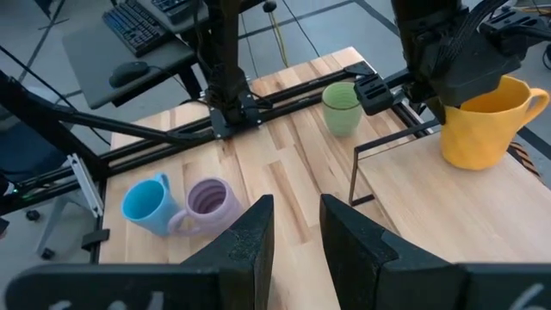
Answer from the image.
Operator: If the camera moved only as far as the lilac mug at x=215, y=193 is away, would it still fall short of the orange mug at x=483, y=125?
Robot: No.
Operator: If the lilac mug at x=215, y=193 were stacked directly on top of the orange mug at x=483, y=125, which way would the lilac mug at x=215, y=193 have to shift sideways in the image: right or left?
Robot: Right.
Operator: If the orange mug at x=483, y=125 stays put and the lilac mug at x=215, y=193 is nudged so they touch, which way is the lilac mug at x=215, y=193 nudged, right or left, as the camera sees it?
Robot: Right.
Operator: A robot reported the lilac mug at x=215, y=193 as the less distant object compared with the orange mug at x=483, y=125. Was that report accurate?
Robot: No.
